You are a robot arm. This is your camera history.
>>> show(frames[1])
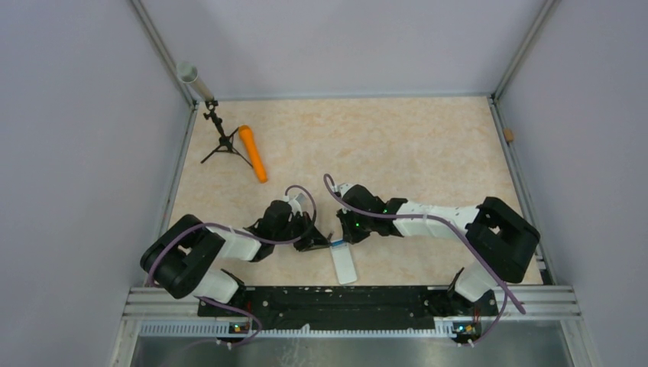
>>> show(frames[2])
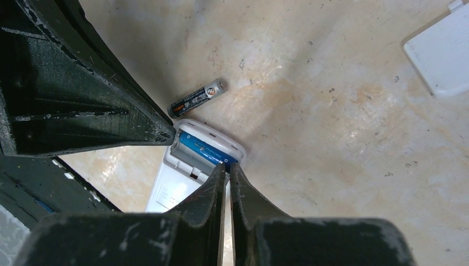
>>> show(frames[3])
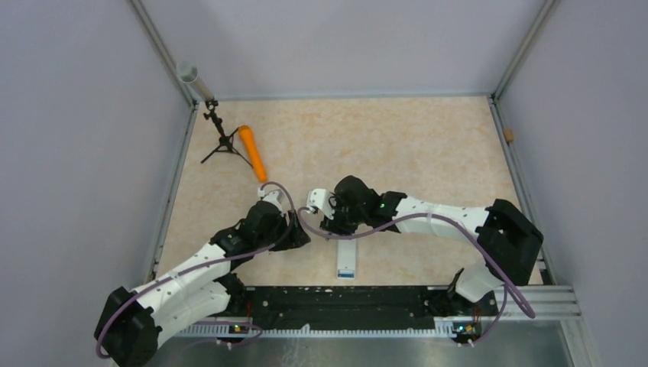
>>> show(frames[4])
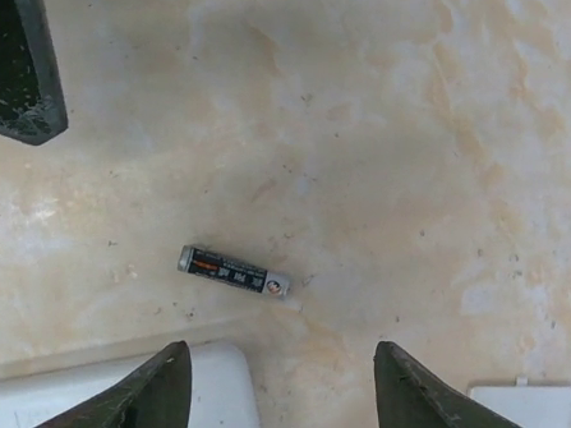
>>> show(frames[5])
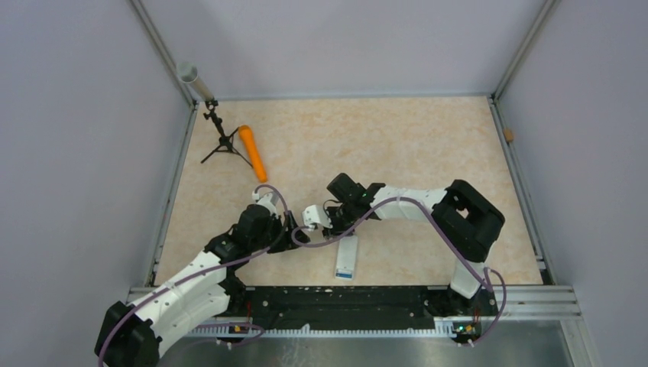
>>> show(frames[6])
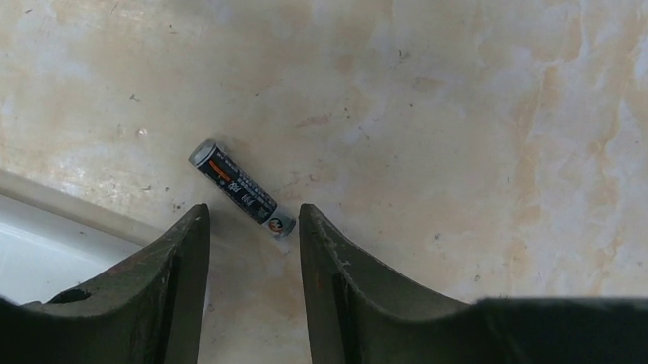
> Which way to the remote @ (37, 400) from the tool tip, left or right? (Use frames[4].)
To grasp the remote @ (37, 400), the jaws have to slide left.
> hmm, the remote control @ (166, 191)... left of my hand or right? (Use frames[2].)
Measured against the claw, the remote control @ (166, 191) lies left.
